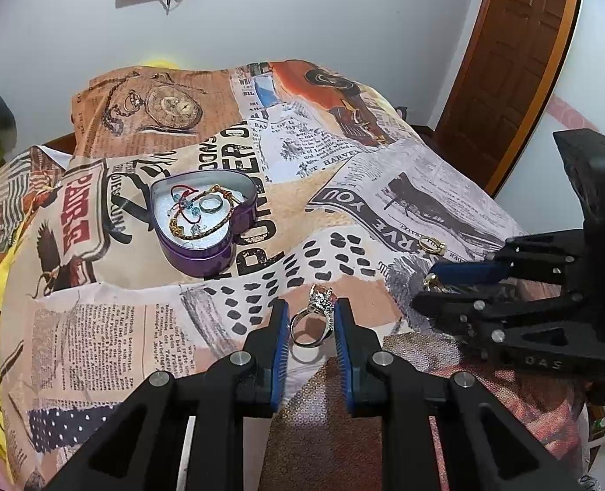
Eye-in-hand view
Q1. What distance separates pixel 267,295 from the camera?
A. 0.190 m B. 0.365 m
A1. A. 0.190 m

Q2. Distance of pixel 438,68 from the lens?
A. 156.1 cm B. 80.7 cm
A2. A. 156.1 cm

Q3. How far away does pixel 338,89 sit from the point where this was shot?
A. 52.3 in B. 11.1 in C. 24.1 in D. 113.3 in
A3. C. 24.1 in

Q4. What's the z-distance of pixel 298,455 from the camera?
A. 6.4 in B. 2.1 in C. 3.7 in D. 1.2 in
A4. C. 3.7 in

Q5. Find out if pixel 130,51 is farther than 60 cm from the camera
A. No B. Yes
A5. B. Yes

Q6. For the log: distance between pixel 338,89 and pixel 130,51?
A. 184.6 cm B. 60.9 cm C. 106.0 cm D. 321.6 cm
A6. C. 106.0 cm

